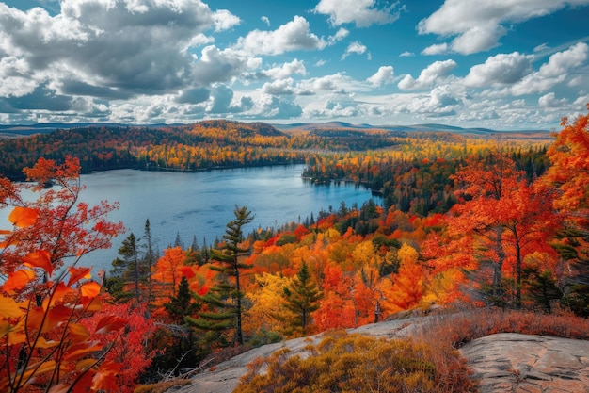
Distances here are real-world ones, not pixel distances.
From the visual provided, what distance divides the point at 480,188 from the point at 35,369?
19.5 meters

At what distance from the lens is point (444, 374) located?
496cm

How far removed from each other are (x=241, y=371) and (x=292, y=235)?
67.9 m

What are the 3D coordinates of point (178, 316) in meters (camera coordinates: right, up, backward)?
(-9.03, -9.28, -24.75)

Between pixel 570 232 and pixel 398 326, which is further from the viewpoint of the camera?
pixel 570 232

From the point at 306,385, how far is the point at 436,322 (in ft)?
15.6

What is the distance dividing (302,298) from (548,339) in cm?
2029

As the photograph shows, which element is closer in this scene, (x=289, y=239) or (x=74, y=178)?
(x=74, y=178)

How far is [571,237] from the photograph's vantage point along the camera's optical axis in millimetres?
13258

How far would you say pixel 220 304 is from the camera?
63.8 ft

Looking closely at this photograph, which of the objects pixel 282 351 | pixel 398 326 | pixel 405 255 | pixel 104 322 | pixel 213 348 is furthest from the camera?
pixel 405 255

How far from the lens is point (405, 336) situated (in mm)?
7902

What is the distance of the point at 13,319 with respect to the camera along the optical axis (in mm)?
1994

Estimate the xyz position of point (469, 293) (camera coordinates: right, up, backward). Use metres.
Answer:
(8.90, -4.94, -16.25)

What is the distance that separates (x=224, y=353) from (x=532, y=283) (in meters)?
13.1

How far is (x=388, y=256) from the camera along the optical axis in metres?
49.6

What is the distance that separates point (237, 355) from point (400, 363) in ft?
29.7

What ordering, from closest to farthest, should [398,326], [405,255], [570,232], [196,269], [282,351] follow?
1. [282,351]
2. [398,326]
3. [570,232]
4. [405,255]
5. [196,269]

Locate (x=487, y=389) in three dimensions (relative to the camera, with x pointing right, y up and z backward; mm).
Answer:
(2976, -2969, -4902)

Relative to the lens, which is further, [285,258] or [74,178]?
[285,258]

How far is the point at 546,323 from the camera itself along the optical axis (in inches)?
293

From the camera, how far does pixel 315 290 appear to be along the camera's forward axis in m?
26.1

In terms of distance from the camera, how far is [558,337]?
22.9 ft
